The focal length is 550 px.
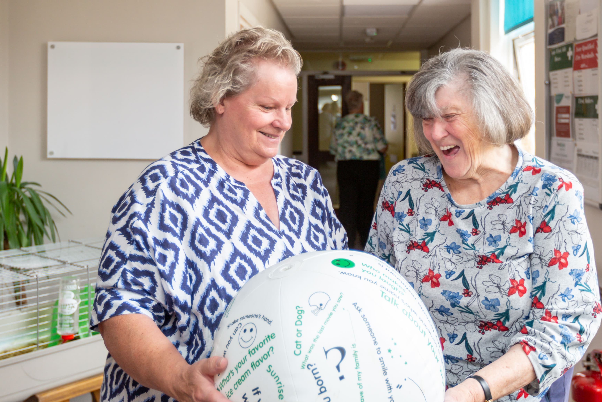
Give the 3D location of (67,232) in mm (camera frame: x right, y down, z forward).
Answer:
(-1634, 218, 3823)

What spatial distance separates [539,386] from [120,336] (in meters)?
0.87

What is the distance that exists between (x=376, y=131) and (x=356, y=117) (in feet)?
1.02

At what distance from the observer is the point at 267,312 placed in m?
0.84

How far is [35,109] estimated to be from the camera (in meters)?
3.73

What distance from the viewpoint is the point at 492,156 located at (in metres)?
1.34

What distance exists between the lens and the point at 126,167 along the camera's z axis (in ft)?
12.5

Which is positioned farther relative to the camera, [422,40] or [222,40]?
[422,40]

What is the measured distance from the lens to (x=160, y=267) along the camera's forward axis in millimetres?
1067

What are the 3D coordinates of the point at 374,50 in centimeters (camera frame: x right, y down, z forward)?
(135, -274, 1004)

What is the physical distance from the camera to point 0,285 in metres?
2.22

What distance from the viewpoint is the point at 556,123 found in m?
3.16

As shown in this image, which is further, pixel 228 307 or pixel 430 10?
pixel 430 10

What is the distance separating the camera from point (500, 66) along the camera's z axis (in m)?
1.32

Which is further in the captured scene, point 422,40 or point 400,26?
point 422,40

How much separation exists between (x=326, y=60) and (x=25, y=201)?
8.62 metres

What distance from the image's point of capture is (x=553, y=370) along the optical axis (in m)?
1.14

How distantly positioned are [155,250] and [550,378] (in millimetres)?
866

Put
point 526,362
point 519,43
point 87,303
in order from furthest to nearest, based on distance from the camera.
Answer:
point 519,43 → point 87,303 → point 526,362

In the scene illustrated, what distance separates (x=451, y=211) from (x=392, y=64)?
10.8 metres

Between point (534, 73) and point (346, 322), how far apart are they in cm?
408

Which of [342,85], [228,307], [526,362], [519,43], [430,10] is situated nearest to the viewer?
[228,307]

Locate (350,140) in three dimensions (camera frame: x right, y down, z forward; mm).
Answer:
(590, -724, 6542)
